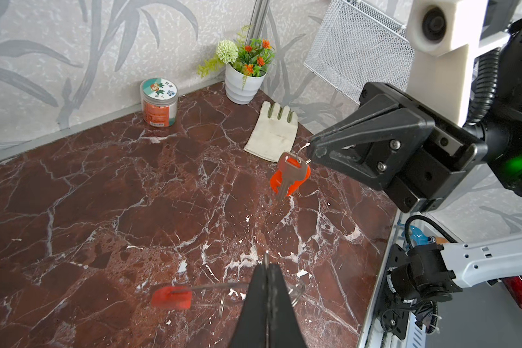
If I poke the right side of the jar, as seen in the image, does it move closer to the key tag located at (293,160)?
no

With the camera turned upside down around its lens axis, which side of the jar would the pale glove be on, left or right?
left

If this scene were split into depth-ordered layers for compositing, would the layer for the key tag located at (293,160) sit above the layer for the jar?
yes

